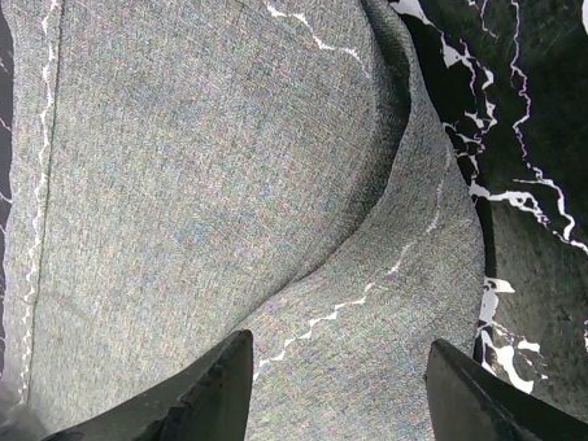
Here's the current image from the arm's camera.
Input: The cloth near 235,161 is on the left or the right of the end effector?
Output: Left
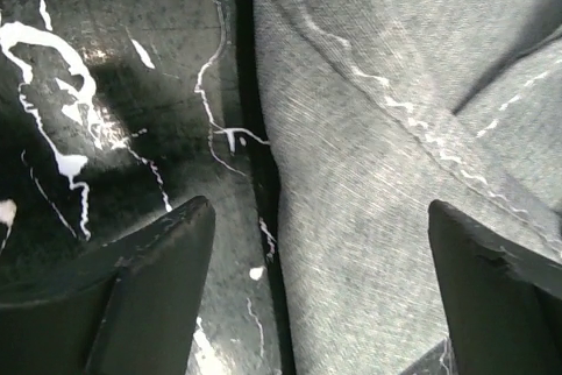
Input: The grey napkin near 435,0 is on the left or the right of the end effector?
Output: Right
